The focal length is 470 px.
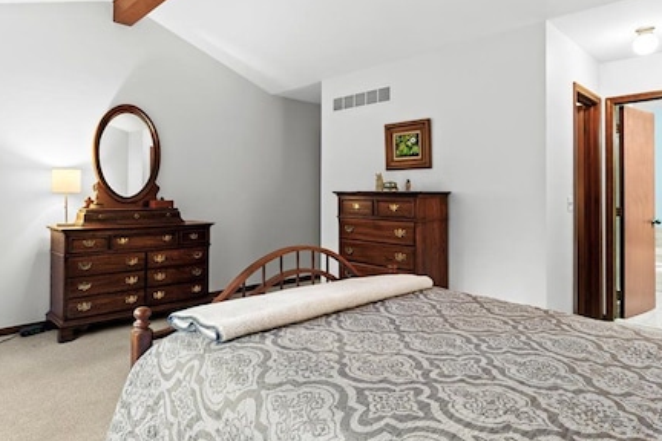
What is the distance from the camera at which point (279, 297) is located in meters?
1.90

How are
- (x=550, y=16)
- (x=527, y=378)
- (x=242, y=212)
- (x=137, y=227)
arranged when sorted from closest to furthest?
(x=527, y=378)
(x=550, y=16)
(x=137, y=227)
(x=242, y=212)

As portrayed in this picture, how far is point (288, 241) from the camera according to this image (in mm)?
6179

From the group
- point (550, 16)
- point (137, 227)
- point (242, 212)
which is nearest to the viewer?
point (550, 16)

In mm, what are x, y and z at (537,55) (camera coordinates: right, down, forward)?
(1545, -1247, 3545)

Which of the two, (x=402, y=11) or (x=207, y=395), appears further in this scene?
(x=402, y=11)

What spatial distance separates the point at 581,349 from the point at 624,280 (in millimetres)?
3601

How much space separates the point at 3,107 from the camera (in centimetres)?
382

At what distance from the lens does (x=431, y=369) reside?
133 centimetres

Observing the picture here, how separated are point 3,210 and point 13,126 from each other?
28.6 inches

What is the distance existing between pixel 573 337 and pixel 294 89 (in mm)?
4581

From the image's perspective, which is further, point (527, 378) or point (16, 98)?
point (16, 98)

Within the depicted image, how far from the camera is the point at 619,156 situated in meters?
4.50

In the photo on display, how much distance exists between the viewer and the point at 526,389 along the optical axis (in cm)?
121

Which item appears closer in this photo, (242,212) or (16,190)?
(16,190)

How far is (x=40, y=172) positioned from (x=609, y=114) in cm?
527

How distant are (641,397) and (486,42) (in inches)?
130

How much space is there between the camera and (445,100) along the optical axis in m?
4.14

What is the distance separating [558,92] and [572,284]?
1.57 metres

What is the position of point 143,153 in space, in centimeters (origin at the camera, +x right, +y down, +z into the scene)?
(-191, -68, 466)

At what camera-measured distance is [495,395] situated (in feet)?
3.82

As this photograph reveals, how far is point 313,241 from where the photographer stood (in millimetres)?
6669

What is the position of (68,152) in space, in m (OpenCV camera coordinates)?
(-2.43, -0.63, 4.20)
